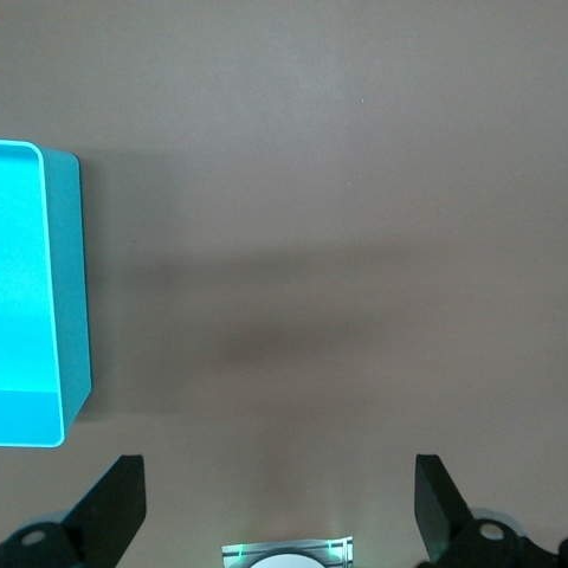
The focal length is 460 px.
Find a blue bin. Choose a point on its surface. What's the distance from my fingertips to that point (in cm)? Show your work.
Where the fingertips would meet: pixel (281, 462), depth ~ 16.4 cm
Blue bin: pixel (7, 316), depth ~ 54.9 cm
Forward = object depth - fingertip depth = 54.9 - 16.4 = 38.5 cm
Right of the fingertips ~ -35.5 cm
Down from the fingertips ~ -2.9 cm
Straight-line distance = sqrt(forward**2 + right**2 + down**2) = sqrt(38.5**2 + (-35.5)**2 + (-2.9)**2) = 52.4 cm
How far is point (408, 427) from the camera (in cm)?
63.8
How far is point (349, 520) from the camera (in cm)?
68.1
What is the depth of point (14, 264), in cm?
53.0
